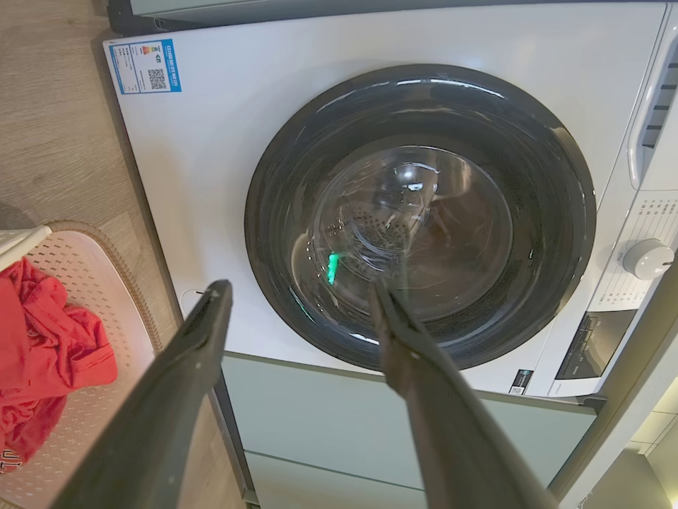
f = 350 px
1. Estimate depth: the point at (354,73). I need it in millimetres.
425 mm.
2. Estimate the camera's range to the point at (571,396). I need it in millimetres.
656 mm.
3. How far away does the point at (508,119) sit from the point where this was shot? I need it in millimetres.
402 mm.
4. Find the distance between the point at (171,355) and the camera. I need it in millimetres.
77 mm.
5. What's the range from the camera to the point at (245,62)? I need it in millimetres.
442 mm.
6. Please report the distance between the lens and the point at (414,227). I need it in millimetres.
544 mm.
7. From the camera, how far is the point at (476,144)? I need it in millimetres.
441 mm.
